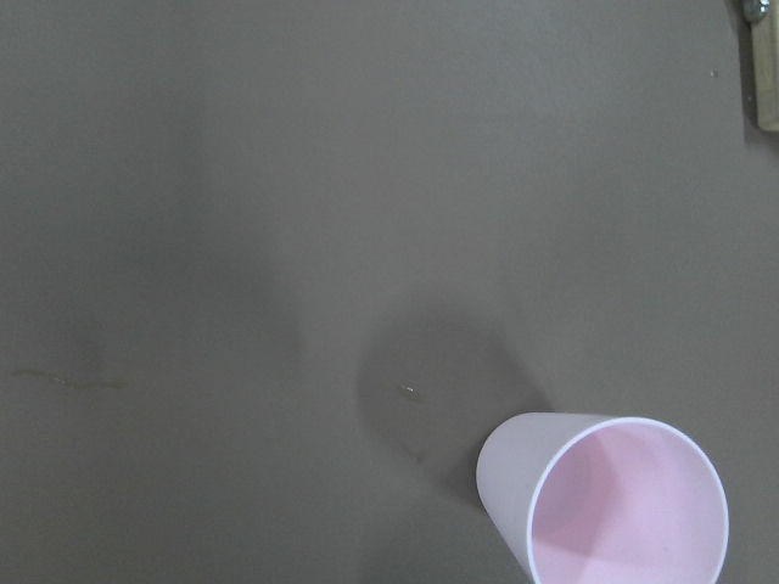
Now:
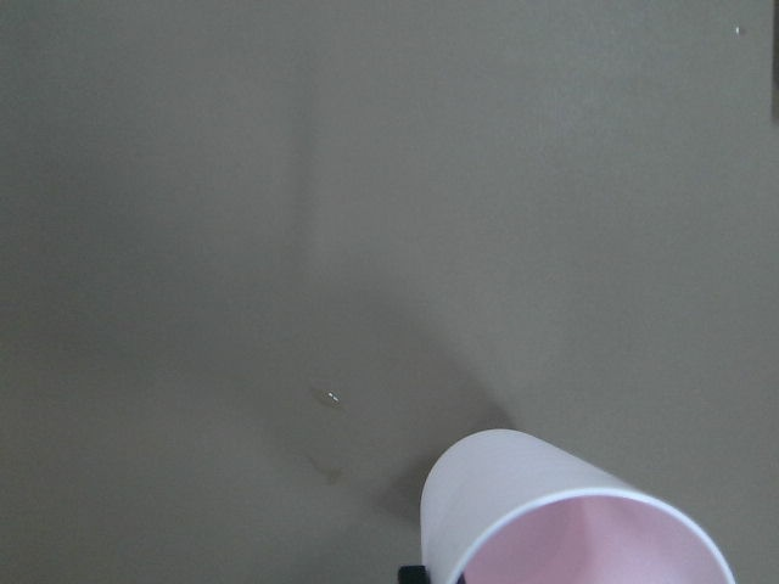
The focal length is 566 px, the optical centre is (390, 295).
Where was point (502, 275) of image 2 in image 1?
[558, 266]
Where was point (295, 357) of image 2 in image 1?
[381, 361]
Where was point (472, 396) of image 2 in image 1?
[544, 379]
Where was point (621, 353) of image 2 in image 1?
[670, 326]
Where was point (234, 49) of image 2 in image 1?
[295, 82]
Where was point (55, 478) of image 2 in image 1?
[173, 500]
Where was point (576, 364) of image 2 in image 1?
[632, 340]
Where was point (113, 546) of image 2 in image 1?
[234, 558]
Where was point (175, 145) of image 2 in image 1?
[252, 176]
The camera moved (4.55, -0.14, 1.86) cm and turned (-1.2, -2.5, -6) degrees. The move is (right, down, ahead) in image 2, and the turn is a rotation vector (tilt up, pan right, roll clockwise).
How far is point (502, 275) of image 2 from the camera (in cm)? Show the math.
In image 1: (558, 266)
Lens distortion: small
Corrected for the turn = (558, 266) rotated by (1.2, 2.5, 6) degrees = (588, 273)
Shift in x = 588 - 502 = 86 px
Pixels from centre = 588 - 390 = 198 px
Depth = (focal length × move right - pixels from centre × move ahead) / shift = (566 × 4.55 - 198 × 1.86) / 86 = (2575.3 - 368.28) / 86 = 2207.02 / 86 = 25.7 cm
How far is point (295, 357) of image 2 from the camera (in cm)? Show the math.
In image 1: (381, 361)
Lens distortion: small
Corrected for the turn = (381, 361) rotated by (1.2, 2.5, 6) degrees = (399, 349)
Shift in x = 399 - 295 = 104 px
Pixels from centre = 399 - 390 = 9 px
Depth = (focal length × move right - pixels from centre × move ahead) / shift = (566 × 4.55 - 9 × 1.86) / 104 = (2575.3 - 16.74) / 104 = 2558.56 / 104 = 24.6 cm
